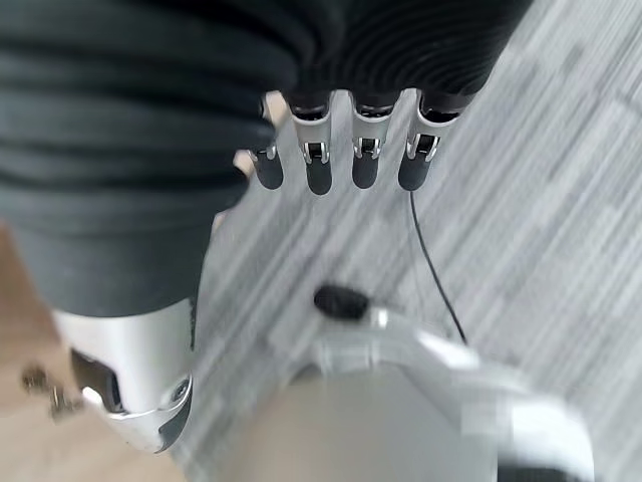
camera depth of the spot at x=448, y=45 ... 63 mm.
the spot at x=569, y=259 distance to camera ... 563 mm.
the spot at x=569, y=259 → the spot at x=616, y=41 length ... 419 mm.
